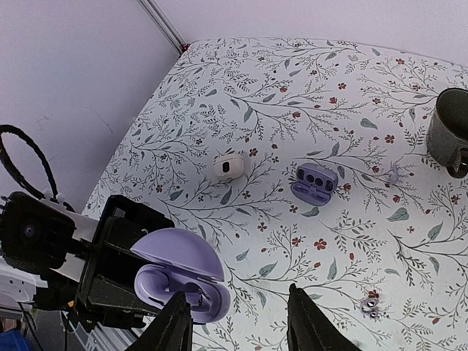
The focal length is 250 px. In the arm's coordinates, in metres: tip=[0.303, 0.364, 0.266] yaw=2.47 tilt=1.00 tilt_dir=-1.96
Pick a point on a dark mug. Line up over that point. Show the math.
Dark mug: at (447, 133)
Where the gripper would land: (313, 295)
Offset right in the picture ~ 0.216 m
Offset up in the picture ~ 0.153 m
Picture right, in the arm's axes = (cos(yaw), sin(yaw)) = (cos(2.47), sin(2.47)) = (-0.783, 0.622)
Picture up, in the arm's axes = (-sin(yaw), cos(yaw)) = (-0.622, -0.783)
Move = offset right * picture right + offset up * picture up = 0.216 * (-0.783, 0.622) + 0.153 * (-0.622, -0.783) = (-0.264, 0.015) m
New position = tip + move = (0.303, 0.364) + (-0.264, 0.015) = (0.039, 0.379) m
Length of the move = sqrt((-0.264)**2 + 0.015**2) = 0.264 m
Lined up already (within 0.02 m)? 0.264 >= 0.02, so no
